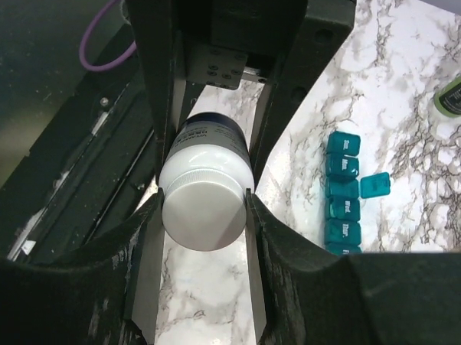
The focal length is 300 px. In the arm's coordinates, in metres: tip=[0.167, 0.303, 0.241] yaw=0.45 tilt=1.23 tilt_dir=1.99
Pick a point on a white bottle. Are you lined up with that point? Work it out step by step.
White bottle: at (206, 176)
Going straight down, the gripper lands at: (205, 202)
Offset right in the image ≈ -0.001 m
Offset up in the image ≈ 0.008 m
Image right, in the arm's axes = (cos(yaw), sin(yaw)) = (cos(0.45), sin(0.45)) = (0.900, 0.435)
Image up, in the arm's axes = (-sin(yaw), cos(yaw)) = (-0.435, 0.900)
Move = offset right × image right + offset up × image up = -0.001 × (0.900, 0.435) + 0.008 × (-0.435, 0.900) = (-0.004, 0.007) m
Target = tip + move = (0.167, 0.303) + (-0.004, 0.007) = (0.163, 0.310) m
Length of the move = √((-0.004)² + 0.007²) = 0.008 m
Lined up (within 0.02 m)? 0.008 < 0.02, so yes
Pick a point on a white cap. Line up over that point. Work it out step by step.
White cap: at (204, 213)
Going straight down, the gripper lands at: (205, 202)
Offset right in the image ≈ 0.000 m
Offset up in the image ≈ -0.008 m
Image right, in the arm's axes = (cos(yaw), sin(yaw)) = (cos(0.45), sin(0.45)) = (0.900, 0.435)
Image up, in the arm's axes = (-sin(yaw), cos(yaw)) = (-0.435, 0.900)
Move = offset right × image right + offset up × image up = 0.000 × (0.900, 0.435) + (-0.008) × (-0.435, 0.900) = (0.003, -0.007) m
Target = tip + move = (0.167, 0.303) + (0.003, -0.007) = (0.170, 0.296) m
Length of the move = √(0.003² + (-0.007)²) = 0.008 m
Lined up already (within 0.02 m)? 0.008 < 0.02, so yes
